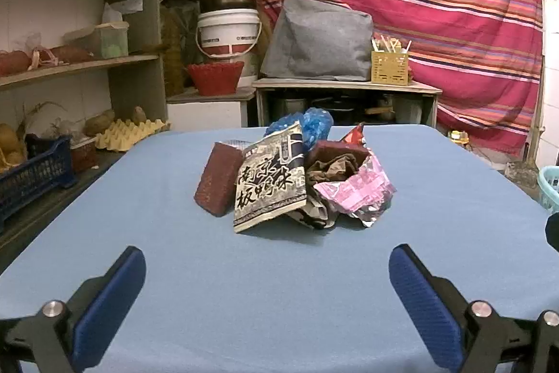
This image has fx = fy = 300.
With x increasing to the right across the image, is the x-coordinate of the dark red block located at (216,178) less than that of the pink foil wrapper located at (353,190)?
yes
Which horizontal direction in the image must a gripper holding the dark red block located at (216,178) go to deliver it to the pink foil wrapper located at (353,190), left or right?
right
